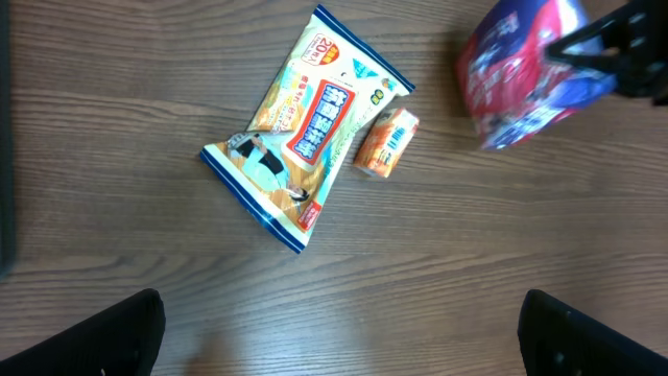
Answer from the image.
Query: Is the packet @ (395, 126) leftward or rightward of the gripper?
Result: right
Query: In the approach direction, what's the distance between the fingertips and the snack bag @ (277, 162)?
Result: 9.5 in
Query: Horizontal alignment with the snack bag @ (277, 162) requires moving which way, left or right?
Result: left
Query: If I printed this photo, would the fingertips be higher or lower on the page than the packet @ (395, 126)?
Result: lower
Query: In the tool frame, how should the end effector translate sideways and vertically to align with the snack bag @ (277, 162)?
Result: 2.2 in left, 2.0 in down
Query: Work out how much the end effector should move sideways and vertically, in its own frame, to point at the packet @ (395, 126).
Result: 2.5 in right, 1.1 in down
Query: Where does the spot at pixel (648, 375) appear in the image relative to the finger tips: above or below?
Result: below
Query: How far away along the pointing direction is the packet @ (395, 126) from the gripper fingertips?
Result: 11.1 in
